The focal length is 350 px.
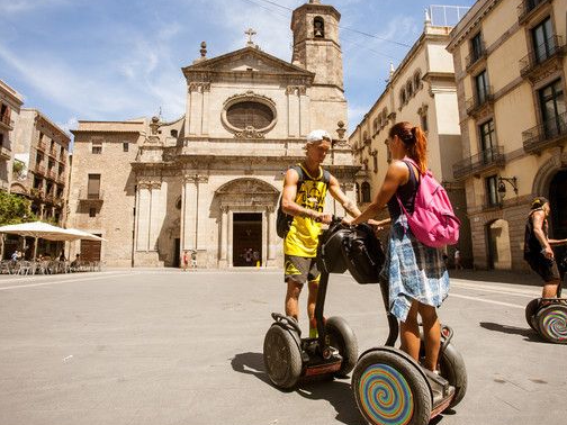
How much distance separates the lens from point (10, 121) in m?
29.7

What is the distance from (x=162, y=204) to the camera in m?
26.2

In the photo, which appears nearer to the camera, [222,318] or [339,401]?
[339,401]

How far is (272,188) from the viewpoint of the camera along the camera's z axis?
24086 mm

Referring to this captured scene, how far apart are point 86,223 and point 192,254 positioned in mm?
13188

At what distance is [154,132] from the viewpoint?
2738 cm

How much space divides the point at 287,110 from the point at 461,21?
40.9 feet

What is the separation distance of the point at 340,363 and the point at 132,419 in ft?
4.33

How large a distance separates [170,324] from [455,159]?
70.4ft

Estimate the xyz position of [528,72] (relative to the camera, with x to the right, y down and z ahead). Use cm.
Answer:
(1032, -591, 1407)

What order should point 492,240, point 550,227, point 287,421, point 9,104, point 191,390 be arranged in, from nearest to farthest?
1. point 287,421
2. point 191,390
3. point 550,227
4. point 492,240
5. point 9,104

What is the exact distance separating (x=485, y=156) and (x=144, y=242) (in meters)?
21.9

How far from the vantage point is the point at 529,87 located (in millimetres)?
14424

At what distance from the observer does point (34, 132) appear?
109 feet

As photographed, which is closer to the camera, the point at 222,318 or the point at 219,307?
the point at 222,318

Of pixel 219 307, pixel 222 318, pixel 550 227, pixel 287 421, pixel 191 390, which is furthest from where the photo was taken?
pixel 550 227

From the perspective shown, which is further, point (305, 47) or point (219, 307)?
point (305, 47)

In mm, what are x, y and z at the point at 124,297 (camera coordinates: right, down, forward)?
(-3329, 1781, 7611)

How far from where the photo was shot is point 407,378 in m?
1.64

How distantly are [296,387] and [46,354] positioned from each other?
2.32m

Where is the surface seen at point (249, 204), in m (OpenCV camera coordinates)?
(-2.31, -0.59, 24.20)

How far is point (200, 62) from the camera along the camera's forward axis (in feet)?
86.0

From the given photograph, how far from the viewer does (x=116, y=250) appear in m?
29.3
